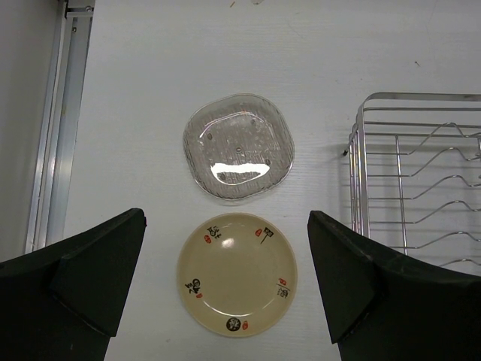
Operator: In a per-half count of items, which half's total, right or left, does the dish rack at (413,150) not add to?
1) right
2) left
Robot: 2
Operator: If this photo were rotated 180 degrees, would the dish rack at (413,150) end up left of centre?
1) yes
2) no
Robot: 1
